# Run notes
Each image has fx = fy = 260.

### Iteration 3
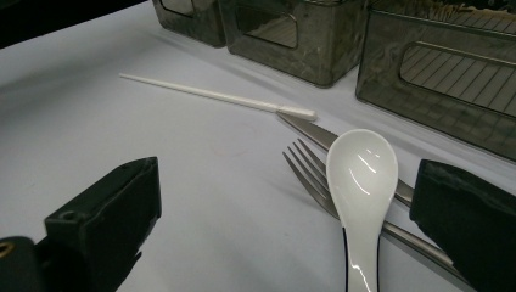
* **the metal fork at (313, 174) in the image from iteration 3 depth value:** 181 mm
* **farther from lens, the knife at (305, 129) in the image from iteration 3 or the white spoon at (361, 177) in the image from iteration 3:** the knife

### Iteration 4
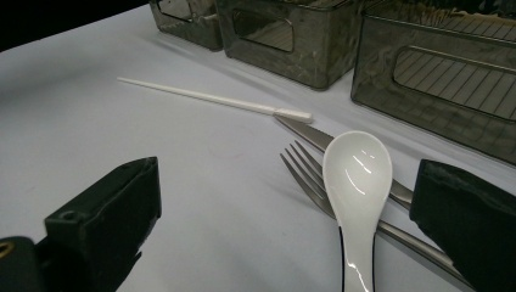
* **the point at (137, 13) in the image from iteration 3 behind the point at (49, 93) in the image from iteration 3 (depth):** 168 mm
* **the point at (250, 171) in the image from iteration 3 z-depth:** 192 mm

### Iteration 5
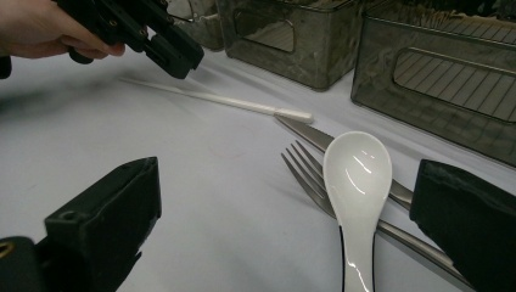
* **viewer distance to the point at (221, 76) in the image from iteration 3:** 289 mm
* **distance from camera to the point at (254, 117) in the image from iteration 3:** 233 mm
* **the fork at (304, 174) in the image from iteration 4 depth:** 186 mm
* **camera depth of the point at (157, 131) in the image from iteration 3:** 239 mm
